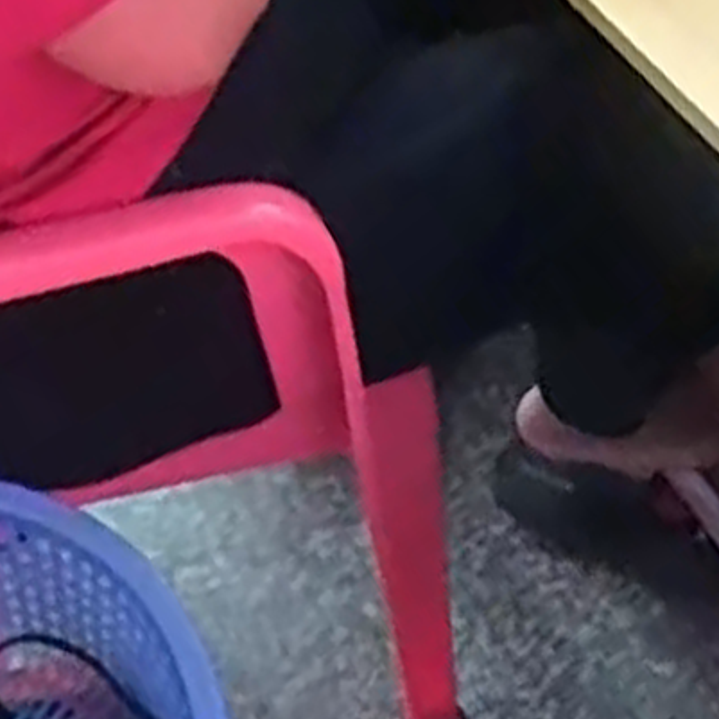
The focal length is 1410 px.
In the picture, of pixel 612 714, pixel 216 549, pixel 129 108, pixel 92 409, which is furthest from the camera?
pixel 216 549

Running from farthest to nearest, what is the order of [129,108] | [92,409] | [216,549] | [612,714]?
[216,549]
[612,714]
[92,409]
[129,108]

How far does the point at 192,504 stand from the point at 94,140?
56.0 cm

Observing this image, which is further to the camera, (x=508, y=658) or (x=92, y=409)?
(x=508, y=658)

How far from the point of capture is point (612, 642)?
1.023 meters

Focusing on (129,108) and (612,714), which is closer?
(129,108)

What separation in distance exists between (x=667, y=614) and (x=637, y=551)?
0.052 metres

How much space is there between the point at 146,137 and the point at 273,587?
21.01 inches

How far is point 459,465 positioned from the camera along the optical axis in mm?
1118

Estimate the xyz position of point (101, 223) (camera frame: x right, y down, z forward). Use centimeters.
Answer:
(-11.5, -6.1, 62.6)

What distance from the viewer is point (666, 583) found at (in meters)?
1.039

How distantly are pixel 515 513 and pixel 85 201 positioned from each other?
56.2 cm

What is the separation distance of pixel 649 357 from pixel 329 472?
289 mm

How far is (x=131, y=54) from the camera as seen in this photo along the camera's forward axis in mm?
546

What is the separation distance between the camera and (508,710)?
0.992 m

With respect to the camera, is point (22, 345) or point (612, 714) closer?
point (22, 345)

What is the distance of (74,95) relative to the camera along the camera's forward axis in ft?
1.997

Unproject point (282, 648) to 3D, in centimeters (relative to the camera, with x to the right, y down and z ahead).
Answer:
(-5.5, 20.8, 104.0)

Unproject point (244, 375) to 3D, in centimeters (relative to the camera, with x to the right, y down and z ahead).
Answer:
(-5.9, 0.8, 72.4)

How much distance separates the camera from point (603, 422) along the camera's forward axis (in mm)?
1027

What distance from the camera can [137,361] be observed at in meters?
0.687

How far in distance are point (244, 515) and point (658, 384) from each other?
13.54 inches

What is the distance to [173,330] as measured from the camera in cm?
67.7
